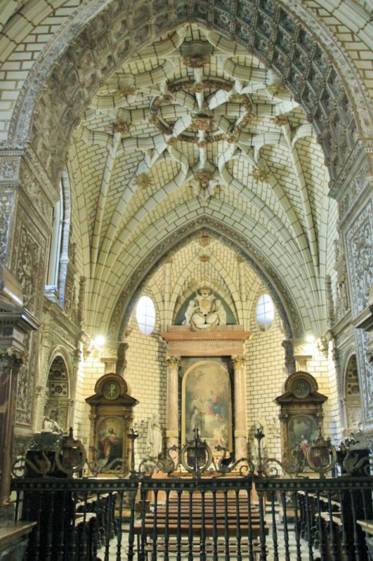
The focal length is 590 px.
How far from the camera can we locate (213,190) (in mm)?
17793

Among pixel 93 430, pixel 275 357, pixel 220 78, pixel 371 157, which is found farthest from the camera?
pixel 275 357

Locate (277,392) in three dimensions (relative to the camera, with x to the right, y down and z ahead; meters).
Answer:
(3.16, 3.85, 20.40)

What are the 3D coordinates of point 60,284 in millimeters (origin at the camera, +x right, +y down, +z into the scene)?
(-2971, 78, 13842)

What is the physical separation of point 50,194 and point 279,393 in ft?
45.6

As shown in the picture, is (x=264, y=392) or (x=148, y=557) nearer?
(x=148, y=557)

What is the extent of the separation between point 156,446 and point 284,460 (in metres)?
5.20

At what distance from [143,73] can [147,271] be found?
22.3ft

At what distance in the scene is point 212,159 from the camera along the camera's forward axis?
16.7 meters

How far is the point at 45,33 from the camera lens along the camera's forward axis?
321 inches

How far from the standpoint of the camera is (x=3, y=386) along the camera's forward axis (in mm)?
6065

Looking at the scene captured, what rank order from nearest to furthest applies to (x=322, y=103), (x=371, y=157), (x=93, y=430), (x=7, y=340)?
(x=7, y=340) < (x=371, y=157) < (x=322, y=103) < (x=93, y=430)

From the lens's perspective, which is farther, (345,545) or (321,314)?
(321,314)

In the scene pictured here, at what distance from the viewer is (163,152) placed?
50.8ft

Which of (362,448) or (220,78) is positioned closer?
(362,448)

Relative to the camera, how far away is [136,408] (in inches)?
792

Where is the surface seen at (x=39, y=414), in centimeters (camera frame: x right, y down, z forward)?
(-292, 267, 1186)

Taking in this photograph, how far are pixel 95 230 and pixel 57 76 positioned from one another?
8252mm

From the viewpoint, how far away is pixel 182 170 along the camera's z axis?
54.3 feet

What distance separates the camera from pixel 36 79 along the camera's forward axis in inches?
309

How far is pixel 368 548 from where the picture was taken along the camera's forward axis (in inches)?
240

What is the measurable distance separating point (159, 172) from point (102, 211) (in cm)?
205

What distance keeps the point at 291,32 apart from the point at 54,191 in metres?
4.28
